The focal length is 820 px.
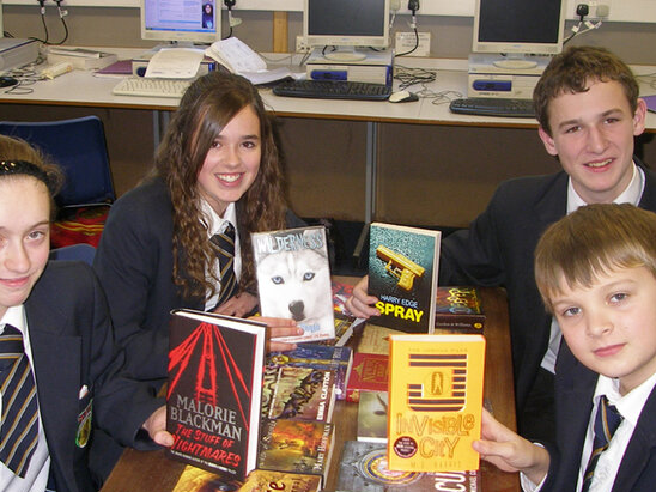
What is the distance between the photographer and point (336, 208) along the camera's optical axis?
4764 millimetres

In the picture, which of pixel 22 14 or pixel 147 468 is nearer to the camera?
pixel 147 468

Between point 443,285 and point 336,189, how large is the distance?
2.63 meters

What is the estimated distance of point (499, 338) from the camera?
187 centimetres

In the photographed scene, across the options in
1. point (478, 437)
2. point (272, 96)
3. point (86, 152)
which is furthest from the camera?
point (272, 96)

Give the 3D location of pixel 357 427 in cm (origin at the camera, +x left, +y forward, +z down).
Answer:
(-5, 148, 33)

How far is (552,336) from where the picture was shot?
215 cm

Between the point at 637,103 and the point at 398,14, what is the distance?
8.33 feet

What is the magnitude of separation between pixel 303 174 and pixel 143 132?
3.17 ft

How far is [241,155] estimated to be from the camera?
6.45 ft

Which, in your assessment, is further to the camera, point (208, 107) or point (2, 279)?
point (208, 107)

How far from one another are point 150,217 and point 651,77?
10.5ft

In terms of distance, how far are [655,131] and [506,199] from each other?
62.5 inches

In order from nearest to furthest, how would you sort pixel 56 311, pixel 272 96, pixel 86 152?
pixel 56 311 → pixel 86 152 → pixel 272 96

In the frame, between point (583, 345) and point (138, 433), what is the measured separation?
79 centimetres

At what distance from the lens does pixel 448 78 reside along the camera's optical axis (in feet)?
14.1

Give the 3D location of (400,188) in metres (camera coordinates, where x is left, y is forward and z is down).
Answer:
(-0.41, 4.66, -0.32)

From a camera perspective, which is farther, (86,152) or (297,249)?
(86,152)

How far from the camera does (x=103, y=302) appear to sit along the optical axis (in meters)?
1.71

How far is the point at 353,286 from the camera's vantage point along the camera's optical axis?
2078mm

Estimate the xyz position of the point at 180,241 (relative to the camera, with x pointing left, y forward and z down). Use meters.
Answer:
(0.35, 1.95, -0.01)

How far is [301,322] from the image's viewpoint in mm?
1731

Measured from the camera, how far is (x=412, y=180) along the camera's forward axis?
182 inches
